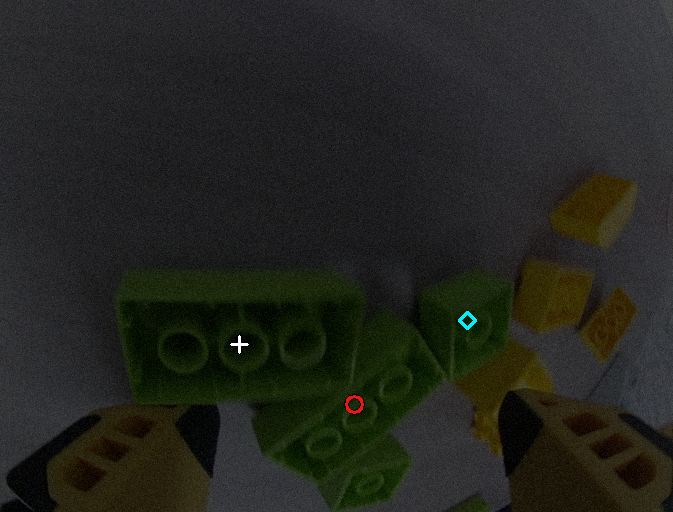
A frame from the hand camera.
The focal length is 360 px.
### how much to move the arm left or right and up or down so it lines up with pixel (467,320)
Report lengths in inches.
right by 1.7 inches; up by 0.3 inches

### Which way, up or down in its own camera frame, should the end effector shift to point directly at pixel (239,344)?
up

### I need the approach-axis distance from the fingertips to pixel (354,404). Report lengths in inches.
roughly 0.5 inches

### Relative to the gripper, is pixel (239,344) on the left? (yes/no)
yes

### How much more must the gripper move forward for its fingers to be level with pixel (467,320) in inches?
roughly 1.5 inches

